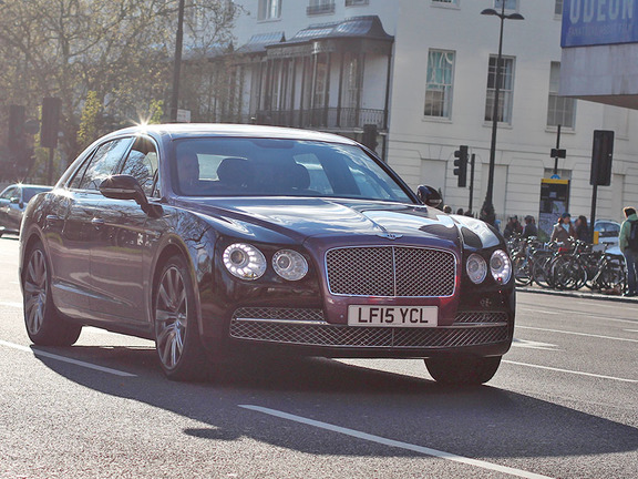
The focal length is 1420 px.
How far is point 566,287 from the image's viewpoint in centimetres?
3200

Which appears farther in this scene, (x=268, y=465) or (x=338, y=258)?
(x=338, y=258)

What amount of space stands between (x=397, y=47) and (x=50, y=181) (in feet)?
45.9

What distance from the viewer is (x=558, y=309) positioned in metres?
22.3

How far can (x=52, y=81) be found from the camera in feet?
204

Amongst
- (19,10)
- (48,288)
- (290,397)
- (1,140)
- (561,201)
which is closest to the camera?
(290,397)

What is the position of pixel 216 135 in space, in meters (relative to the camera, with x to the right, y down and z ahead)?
(-0.71, -0.72, 9.85)

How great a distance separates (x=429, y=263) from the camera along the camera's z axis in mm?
8341

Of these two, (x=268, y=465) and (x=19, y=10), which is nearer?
(x=268, y=465)

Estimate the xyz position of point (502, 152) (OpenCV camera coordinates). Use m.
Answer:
(7.08, -3.36, 55.03)

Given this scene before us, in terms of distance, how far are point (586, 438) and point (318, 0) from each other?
52.5 meters

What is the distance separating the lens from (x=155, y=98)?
61697mm

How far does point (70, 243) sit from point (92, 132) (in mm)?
45713

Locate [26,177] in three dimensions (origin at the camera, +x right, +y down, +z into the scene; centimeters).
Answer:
(-1446, -303, 7014)

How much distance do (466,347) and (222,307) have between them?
1.51 metres

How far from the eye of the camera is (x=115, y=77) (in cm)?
6018

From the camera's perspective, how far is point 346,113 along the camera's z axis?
184 feet

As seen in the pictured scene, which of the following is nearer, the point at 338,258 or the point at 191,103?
the point at 338,258

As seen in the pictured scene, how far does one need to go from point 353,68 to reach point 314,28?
3223 millimetres

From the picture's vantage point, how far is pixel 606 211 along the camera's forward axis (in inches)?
2223

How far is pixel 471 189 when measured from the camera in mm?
47197

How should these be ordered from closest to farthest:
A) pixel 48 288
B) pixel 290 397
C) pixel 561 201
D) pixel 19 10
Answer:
pixel 290 397 < pixel 48 288 < pixel 561 201 < pixel 19 10

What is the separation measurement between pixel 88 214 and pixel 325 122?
1858 inches
